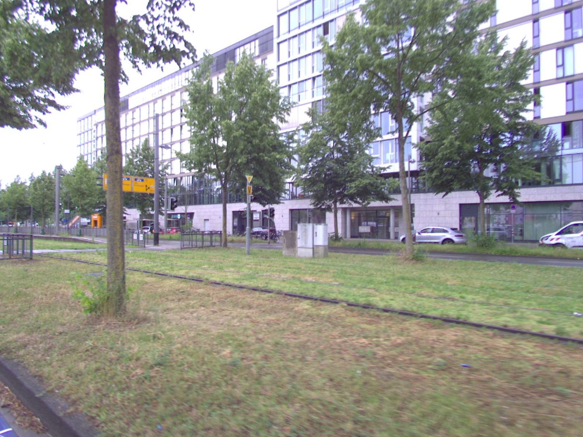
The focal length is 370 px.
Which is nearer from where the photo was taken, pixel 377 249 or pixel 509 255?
pixel 509 255

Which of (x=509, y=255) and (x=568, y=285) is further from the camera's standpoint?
(x=509, y=255)

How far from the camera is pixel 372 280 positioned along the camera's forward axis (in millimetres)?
8843

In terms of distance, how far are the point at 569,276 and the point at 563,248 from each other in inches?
483

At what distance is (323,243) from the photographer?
1478 centimetres

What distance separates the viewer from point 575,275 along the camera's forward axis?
33.5ft

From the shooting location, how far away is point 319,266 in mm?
11739

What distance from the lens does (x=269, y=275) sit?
9623mm

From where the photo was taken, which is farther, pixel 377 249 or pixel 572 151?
pixel 572 151

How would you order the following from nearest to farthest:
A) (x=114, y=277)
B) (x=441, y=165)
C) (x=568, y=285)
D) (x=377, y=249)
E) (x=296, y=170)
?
(x=568, y=285) < (x=114, y=277) < (x=296, y=170) < (x=441, y=165) < (x=377, y=249)

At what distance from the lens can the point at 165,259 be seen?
45.2 feet

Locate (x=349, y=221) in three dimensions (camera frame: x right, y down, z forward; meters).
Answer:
(6.81, 0.39, 44.26)

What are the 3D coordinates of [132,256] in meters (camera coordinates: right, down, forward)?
(-6.68, 1.58, 14.95)

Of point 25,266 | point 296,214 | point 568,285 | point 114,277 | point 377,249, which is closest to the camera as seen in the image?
point 568,285

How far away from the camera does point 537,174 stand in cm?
2135

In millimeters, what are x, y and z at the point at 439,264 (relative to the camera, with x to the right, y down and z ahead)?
(5047, 1530, 12995)

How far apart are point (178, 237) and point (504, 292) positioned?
122ft

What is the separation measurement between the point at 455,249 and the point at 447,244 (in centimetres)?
295

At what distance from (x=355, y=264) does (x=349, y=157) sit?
18.0 m

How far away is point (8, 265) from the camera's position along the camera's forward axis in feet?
39.3

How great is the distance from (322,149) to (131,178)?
79.6ft

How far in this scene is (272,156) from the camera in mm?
18544

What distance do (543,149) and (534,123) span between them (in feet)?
41.9
